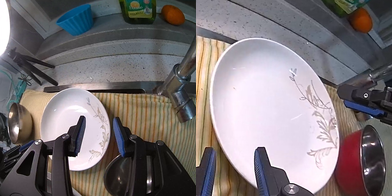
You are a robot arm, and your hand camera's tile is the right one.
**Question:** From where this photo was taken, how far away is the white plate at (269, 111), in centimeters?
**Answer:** About 21.9 cm

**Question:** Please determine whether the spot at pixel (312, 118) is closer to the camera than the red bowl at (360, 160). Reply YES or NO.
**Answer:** NO

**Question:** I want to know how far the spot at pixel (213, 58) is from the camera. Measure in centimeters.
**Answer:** About 19.2 cm

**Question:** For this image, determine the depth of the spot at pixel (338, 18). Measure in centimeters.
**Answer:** About 41.8 cm

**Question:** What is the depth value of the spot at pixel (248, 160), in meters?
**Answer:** About 0.160 m

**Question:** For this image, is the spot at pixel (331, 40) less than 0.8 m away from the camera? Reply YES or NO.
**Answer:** YES

